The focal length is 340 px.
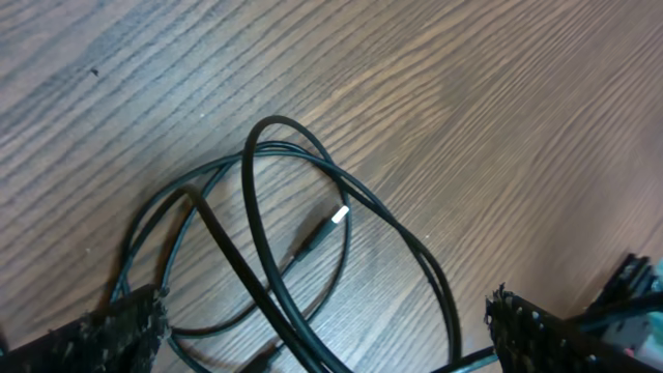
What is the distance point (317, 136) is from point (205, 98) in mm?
77

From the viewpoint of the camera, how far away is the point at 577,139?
1.159 feet

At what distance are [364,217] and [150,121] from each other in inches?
6.22

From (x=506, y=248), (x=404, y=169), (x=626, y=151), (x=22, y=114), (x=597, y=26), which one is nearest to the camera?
(x=22, y=114)

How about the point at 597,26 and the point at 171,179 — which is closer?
the point at 171,179

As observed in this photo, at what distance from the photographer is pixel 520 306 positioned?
8.3 centimetres

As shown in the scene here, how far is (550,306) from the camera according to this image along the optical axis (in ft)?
1.184

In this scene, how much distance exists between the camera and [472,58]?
0.947 feet

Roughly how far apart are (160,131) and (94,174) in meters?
0.043

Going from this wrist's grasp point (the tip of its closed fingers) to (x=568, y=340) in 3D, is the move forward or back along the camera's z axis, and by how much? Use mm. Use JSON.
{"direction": "back", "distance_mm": 29}

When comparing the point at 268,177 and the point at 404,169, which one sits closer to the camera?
the point at 268,177

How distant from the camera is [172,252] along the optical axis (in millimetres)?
204

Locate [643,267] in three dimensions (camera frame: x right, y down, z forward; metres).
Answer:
(0.366, 0.095, 0.391)

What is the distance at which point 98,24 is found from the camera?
0.183m

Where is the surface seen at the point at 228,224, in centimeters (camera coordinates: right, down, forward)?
(-6.8, 2.4, 22.0)

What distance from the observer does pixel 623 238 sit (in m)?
0.405

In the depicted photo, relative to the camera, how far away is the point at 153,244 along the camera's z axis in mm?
203

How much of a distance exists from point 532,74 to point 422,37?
0.132m

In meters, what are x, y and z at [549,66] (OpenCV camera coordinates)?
(0.213, -0.118, 0.327)

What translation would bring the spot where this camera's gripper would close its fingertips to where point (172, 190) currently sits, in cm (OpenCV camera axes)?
(-9.7, -3.2, 10.9)

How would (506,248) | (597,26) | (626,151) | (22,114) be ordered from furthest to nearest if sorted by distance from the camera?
(626,151) > (597,26) > (506,248) > (22,114)

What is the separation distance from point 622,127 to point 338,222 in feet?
1.208

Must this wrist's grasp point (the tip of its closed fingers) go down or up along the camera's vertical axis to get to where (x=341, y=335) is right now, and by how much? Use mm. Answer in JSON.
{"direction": "down", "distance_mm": 81}

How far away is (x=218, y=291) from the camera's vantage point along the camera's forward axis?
22.1cm

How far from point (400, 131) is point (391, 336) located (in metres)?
0.169

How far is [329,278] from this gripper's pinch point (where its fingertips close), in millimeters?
161

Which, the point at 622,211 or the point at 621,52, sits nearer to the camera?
the point at 621,52
